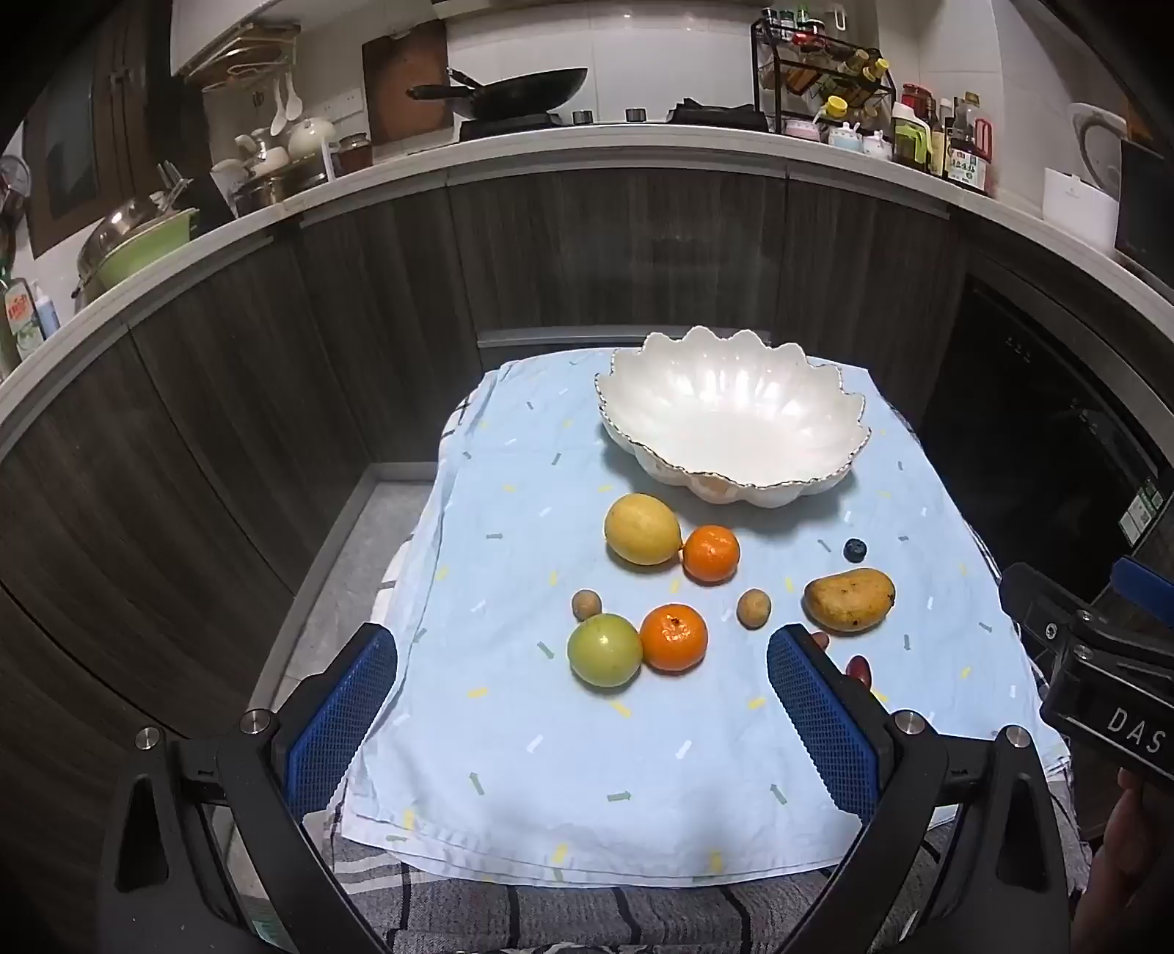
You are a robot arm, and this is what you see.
**How far from the white scalloped bowl at <727, 419> is the lemon at <642, 528>?**
23.1cm

**Which one's further back, the light blue cloth or the white scalloped bowl?**
the white scalloped bowl

**Which is the more faraway one, the lemon at <642, 528> or the green fruit at <605, 650>?**
the lemon

**I'm about to grab the orange at <674, 637>. How wide is it?**
4.5cm

